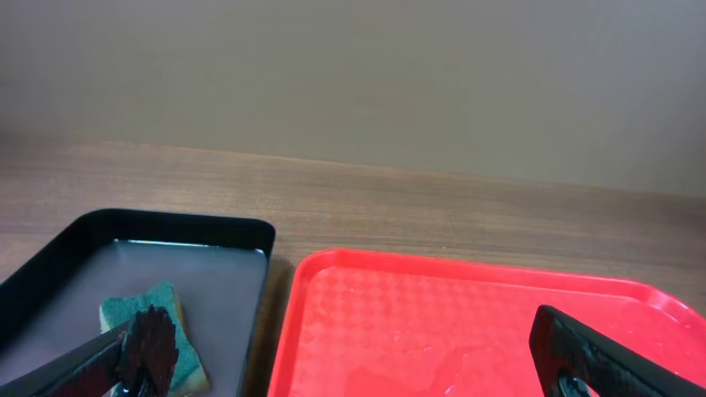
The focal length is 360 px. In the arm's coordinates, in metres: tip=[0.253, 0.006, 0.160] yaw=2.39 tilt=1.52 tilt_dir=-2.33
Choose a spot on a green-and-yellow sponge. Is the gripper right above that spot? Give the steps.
Green-and-yellow sponge: pixel (118, 308)
Spot straight below the gripper: below the picture
Offset right in the picture ~ -0.155 m
Offset up in the picture ~ 0.121 m
Picture right, in the arm's axes = (cos(yaw), sin(yaw)) = (cos(2.39), sin(2.39)) = (-0.731, 0.683)
Picture up, in the arm's axes = (-sin(yaw), cos(yaw)) = (-0.683, -0.731)
Move = offset right * picture right + offset up * picture up = -0.155 * (-0.731, 0.683) + 0.121 * (-0.683, -0.731) = (0.031, -0.194) m
New position = tip + move = (0.253, 0.006) + (0.031, -0.194) = (0.284, -0.188) m
Distance to move = sqrt(0.031**2 + (-0.194)**2) = 0.196 m
Lined up (within 0.02 m)? 0.196 >= 0.02, so no
